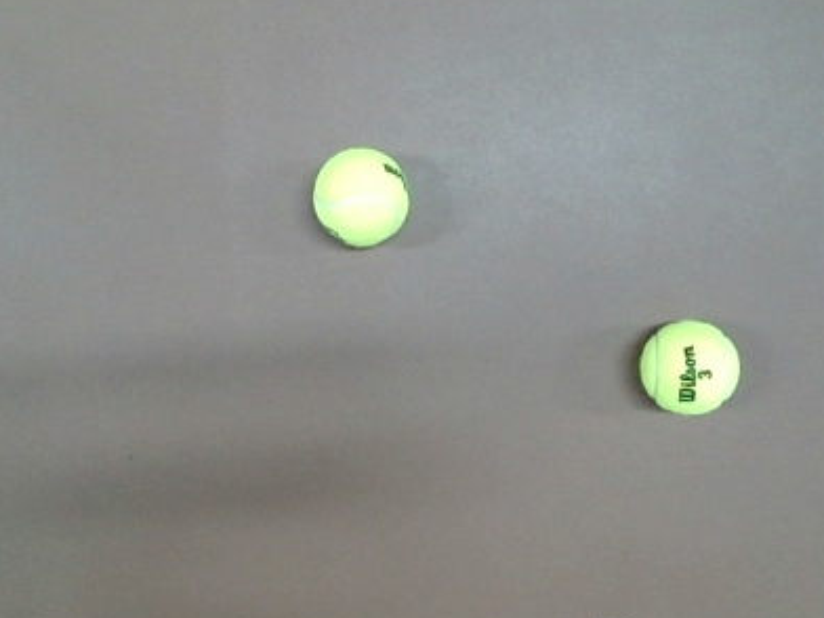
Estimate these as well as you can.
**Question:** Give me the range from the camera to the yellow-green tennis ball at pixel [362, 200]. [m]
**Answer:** 0.548 m.

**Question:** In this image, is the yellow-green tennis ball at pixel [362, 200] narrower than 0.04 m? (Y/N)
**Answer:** N.

